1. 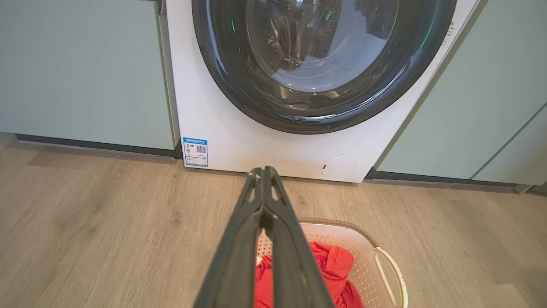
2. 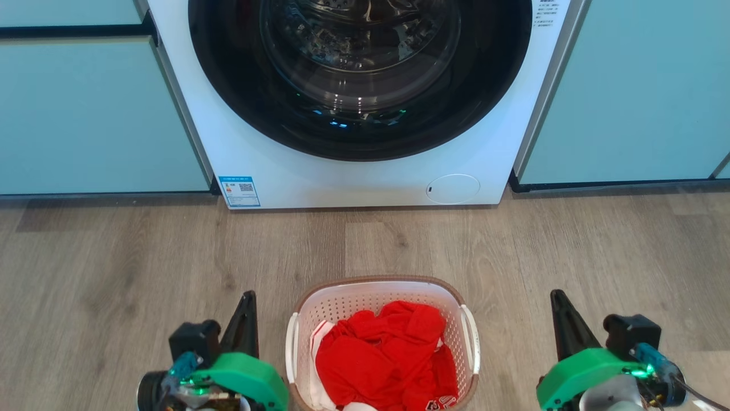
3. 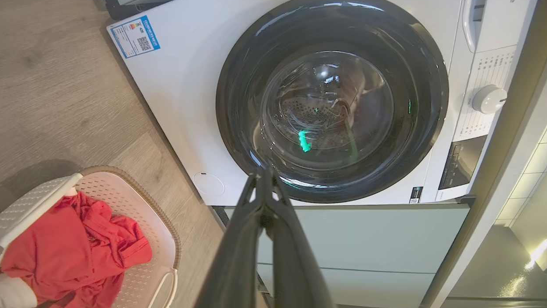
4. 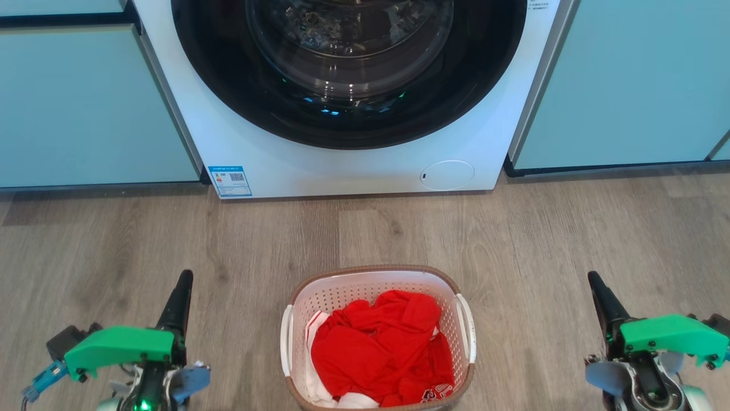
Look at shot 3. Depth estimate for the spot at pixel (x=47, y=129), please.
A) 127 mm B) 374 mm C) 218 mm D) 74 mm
B) 374 mm
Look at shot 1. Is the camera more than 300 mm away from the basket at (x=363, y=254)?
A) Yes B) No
A) Yes
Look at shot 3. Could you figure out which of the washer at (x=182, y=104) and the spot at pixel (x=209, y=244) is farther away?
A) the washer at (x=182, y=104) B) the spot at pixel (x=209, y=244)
B) the spot at pixel (x=209, y=244)
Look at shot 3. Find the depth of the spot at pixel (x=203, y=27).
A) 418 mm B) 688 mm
A) 418 mm
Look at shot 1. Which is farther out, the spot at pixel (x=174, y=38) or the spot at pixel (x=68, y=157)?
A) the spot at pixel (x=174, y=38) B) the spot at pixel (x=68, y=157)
B) the spot at pixel (x=68, y=157)
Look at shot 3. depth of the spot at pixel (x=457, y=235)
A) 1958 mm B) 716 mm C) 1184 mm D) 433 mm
B) 716 mm
